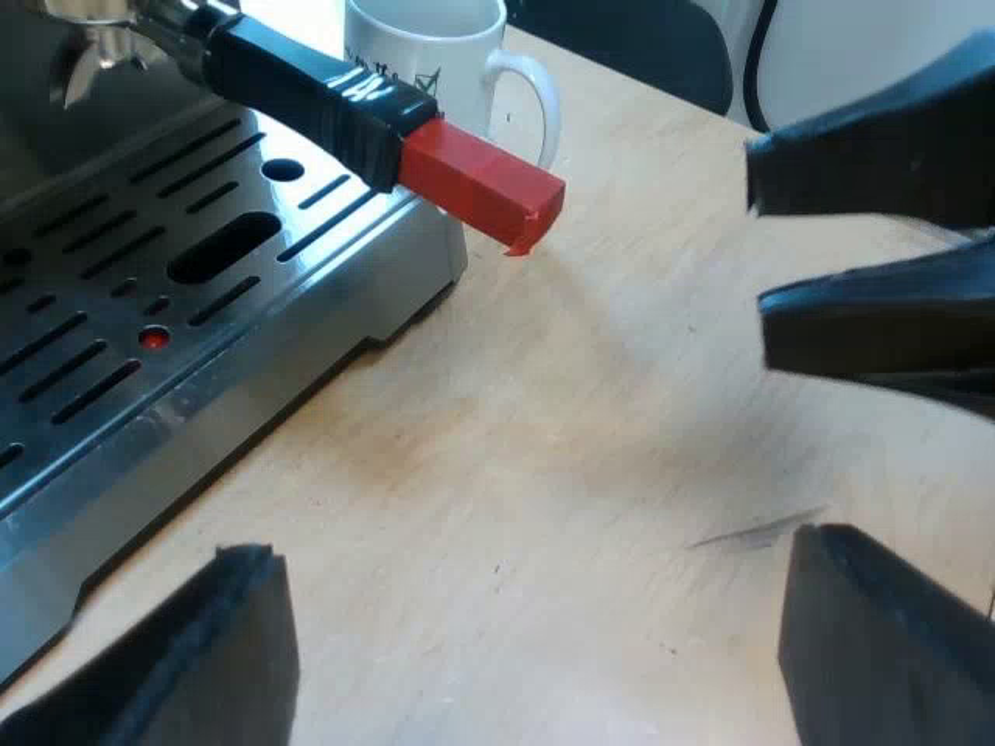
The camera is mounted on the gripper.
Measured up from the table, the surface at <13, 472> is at 0.06 m.
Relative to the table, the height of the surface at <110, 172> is 0.06 m.
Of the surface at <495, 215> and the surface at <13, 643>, the surface at <495, 215> is higher.
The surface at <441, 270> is 0.03 m above the table.
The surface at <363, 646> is 0.00 m above the table.
